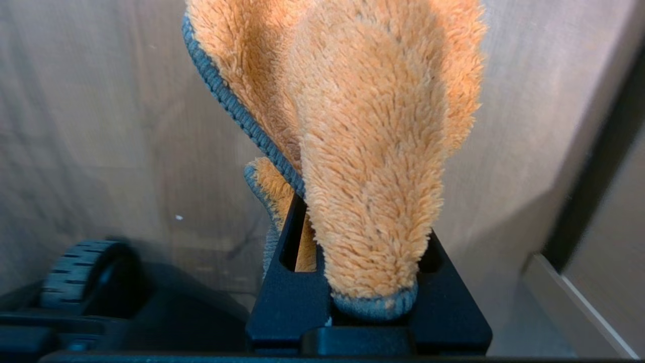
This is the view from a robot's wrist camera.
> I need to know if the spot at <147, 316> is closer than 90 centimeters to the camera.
Yes
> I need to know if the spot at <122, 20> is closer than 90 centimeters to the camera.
Yes
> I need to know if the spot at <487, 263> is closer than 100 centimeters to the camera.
Yes
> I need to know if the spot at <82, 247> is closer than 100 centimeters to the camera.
Yes
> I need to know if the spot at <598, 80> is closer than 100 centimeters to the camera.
Yes
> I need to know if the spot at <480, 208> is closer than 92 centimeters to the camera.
Yes
